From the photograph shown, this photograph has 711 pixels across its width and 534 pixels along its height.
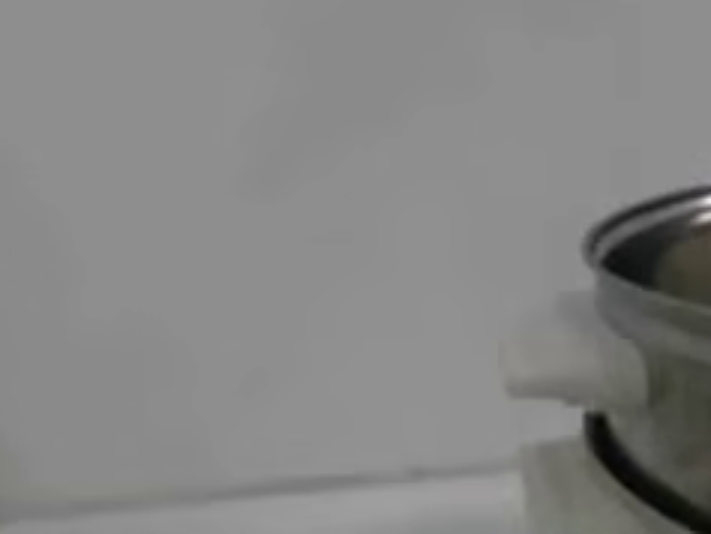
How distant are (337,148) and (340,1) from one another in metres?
0.093

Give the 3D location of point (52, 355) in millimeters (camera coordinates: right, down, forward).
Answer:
(-215, 63, 687)

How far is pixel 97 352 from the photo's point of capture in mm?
687

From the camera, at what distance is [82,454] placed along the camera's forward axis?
0.703 metres

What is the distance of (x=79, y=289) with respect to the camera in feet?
2.222

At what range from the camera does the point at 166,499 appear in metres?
0.708

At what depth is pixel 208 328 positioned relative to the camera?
683mm

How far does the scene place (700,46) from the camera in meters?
0.641

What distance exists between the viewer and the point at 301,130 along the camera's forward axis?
654 mm

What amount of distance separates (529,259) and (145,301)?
0.264m

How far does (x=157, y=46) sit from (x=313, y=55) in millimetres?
101

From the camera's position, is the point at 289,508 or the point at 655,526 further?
the point at 289,508

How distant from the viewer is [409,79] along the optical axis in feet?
2.121

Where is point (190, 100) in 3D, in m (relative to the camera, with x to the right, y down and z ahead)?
(-0.109, -0.108, 0.650)

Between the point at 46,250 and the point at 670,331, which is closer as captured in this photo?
the point at 670,331

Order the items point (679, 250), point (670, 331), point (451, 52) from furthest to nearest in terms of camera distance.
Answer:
point (451, 52)
point (679, 250)
point (670, 331)

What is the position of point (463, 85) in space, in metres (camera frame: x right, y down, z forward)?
(0.069, -0.116, 0.647)

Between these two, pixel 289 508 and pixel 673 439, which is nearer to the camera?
pixel 673 439

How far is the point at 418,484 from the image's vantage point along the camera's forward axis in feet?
2.270

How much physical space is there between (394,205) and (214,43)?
158 millimetres

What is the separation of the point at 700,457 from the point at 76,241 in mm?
480

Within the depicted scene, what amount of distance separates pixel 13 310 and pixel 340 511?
0.267m

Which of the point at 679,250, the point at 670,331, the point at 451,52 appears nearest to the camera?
the point at 670,331
